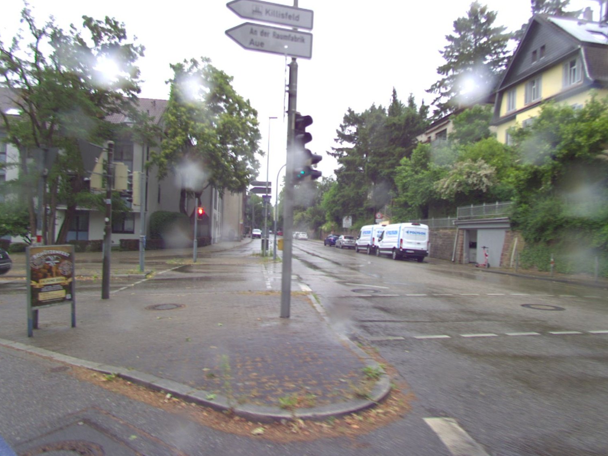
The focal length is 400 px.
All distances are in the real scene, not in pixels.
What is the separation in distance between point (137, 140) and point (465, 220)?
75.6 ft

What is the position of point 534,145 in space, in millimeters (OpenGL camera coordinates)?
(10990, 3818, -19388)

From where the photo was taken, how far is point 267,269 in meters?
18.1

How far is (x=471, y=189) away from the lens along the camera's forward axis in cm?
2759

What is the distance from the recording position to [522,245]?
21137 mm

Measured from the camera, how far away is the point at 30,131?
26.5 metres

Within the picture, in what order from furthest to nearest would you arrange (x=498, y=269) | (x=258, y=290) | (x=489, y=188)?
(x=489, y=188)
(x=498, y=269)
(x=258, y=290)

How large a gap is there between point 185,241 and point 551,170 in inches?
1008

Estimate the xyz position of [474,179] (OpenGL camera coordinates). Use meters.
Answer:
(11.62, 3.22, -27.65)

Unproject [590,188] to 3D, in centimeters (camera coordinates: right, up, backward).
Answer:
(1436, 190, -2041)

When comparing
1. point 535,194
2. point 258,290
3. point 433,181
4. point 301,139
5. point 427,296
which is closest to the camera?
point 301,139

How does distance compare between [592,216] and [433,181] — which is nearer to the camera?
[592,216]

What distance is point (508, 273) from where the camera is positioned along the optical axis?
19483 millimetres

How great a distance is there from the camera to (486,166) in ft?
92.9

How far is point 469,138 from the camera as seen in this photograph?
37.6 metres

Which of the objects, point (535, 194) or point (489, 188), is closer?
point (535, 194)

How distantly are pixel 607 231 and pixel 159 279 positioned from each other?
56.7 ft

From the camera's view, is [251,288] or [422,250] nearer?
[251,288]

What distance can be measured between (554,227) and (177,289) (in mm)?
16742

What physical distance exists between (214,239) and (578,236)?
34309 millimetres

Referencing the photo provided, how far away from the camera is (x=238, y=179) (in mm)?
38312

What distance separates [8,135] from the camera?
25050 mm

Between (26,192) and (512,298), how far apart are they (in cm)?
2772
